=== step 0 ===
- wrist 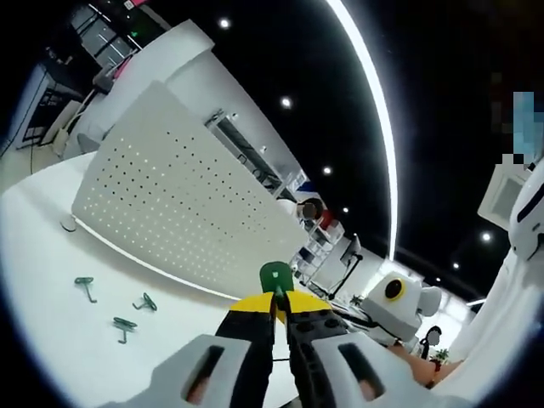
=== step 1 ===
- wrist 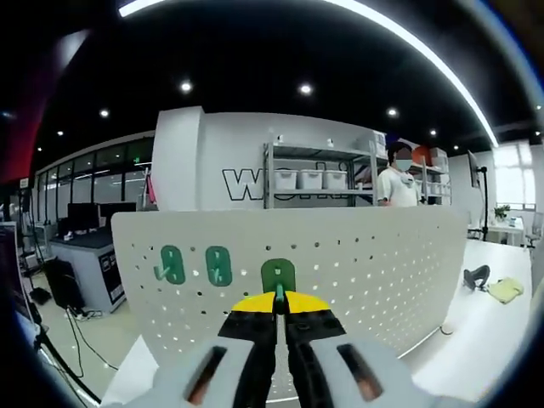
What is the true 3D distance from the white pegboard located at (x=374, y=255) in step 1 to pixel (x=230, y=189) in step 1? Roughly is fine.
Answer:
Around 2.5 m
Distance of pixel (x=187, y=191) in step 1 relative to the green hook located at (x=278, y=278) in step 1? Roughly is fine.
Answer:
Around 2.4 m
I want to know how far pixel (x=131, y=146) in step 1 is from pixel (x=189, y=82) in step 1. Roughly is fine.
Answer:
Around 2.0 m
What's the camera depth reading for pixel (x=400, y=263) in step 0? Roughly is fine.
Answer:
Around 5.0 m
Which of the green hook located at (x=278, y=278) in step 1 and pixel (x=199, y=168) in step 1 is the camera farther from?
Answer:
Pixel (x=199, y=168) in step 1
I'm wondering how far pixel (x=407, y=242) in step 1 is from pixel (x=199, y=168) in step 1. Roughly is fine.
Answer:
Around 2.6 m
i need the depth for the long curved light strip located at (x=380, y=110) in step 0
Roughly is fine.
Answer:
Around 1.3 m
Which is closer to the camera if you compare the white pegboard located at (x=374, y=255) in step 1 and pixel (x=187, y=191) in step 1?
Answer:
The white pegboard located at (x=374, y=255) in step 1
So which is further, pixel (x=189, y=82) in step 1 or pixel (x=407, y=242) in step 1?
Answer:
Pixel (x=189, y=82) in step 1
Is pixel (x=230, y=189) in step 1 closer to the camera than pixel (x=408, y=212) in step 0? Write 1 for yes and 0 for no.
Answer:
1
